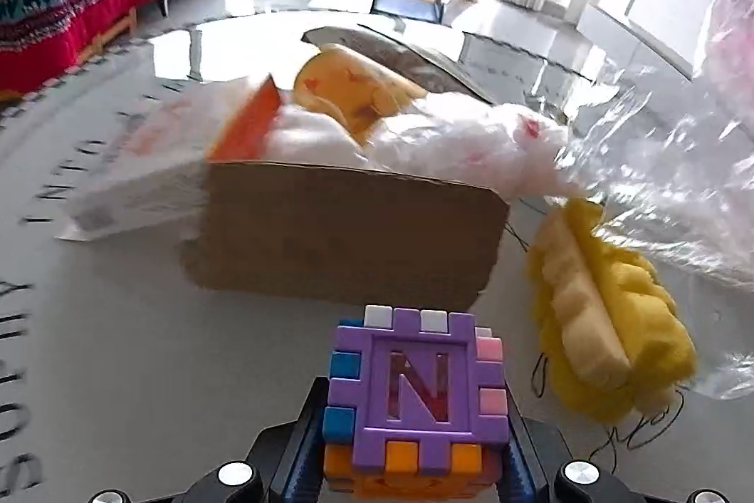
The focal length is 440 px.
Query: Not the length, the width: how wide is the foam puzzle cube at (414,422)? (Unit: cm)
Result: It's about 3.8 centimeters across.
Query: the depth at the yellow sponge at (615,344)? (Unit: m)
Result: Close to 0.145 meters.
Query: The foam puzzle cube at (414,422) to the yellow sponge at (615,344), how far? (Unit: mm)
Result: That's roughly 92 millimeters.
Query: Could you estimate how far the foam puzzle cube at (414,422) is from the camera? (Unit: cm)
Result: 8.9 centimeters, roughly.
